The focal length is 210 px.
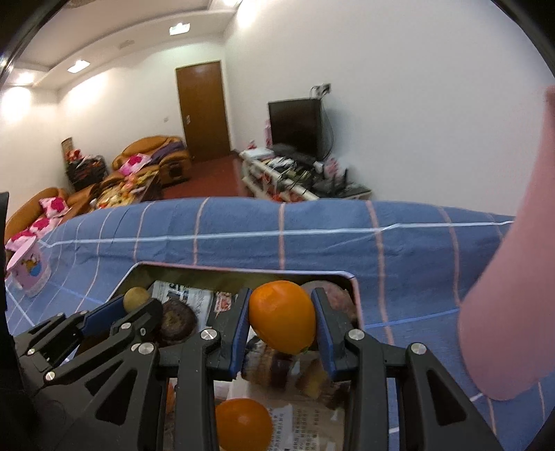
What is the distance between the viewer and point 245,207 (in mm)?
216

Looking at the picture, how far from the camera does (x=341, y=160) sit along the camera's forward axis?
4.510 feet

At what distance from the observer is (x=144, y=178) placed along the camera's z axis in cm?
182.7

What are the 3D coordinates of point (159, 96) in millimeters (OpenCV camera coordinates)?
(-2255, -2683, 2880)

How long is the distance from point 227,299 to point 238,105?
12.309 feet

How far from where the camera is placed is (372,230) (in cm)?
18.5

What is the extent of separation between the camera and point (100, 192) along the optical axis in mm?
2408

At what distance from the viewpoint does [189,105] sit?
3.24 m

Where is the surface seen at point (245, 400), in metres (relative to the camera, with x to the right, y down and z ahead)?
(-0.019, 0.093, 0.096)

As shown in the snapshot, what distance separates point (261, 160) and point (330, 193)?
1.00 meters

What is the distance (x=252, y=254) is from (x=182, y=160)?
126.64 inches

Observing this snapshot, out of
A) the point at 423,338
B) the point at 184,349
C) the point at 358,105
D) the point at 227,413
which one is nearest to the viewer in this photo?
the point at 184,349

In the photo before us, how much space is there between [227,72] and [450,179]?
412.7 cm

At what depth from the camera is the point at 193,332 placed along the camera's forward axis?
15.5 cm

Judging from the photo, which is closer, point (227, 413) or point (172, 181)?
point (227, 413)

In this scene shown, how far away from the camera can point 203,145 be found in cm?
378.2

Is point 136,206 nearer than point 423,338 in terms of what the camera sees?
No
